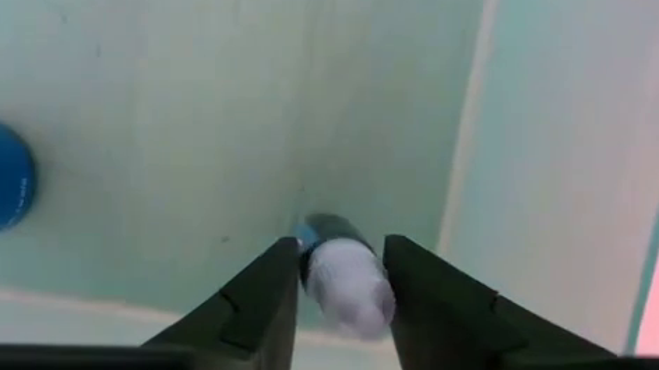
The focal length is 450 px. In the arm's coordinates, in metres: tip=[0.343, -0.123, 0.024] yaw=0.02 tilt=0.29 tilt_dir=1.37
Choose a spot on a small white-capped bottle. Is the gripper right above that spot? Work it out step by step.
Small white-capped bottle: at (342, 270)
Spot straight below the gripper: (327, 258)
Gap right in the image ≈ 0.000 m
Gap up in the image ≈ 0.002 m
Image right, in the arm's axes = (cos(yaw), sin(yaw)) = (cos(0.02), sin(0.02)) = (1.000, 0.020)
Image up, in the arm's axes = (-sin(yaw), cos(yaw)) = (-0.020, 1.000)
Move = gap right × image right + gap up × image up = 0.000 × (1.000, 0.020) + 0.002 × (-0.020, 1.000) = (0.000, 0.002) m
Target = tip + move = (0.343, -0.123) + (0.000, 0.002) = (0.343, -0.121) m
Length of the move = √(0.000² + 0.002²) = 0.002 m
Lined up (within 0.02 m)? 0.002 < 0.02, so yes
